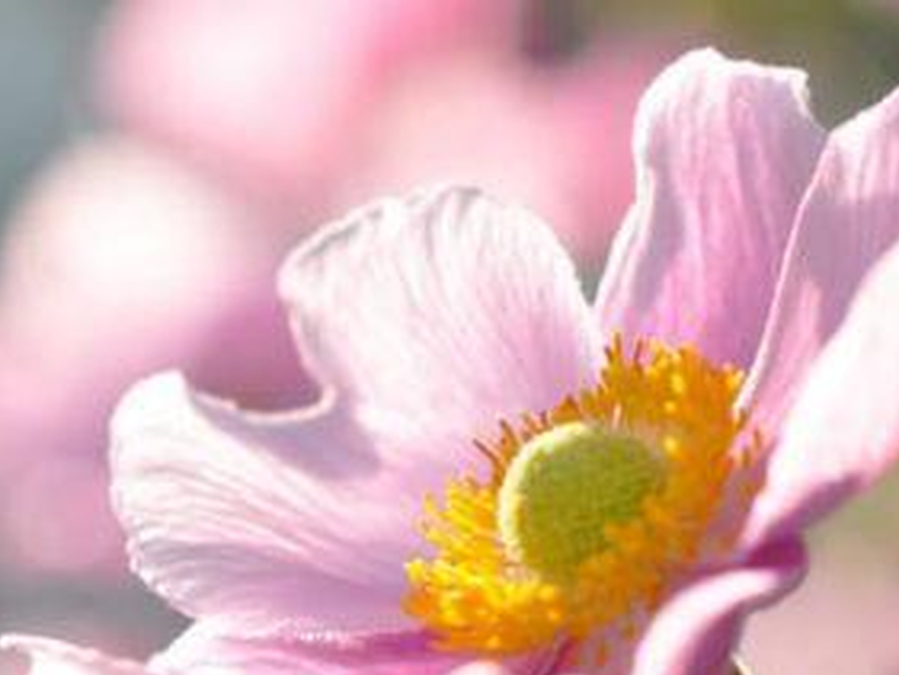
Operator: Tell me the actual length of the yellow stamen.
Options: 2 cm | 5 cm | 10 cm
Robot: 2 cm
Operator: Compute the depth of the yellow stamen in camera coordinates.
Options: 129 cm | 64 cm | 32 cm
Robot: 32 cm
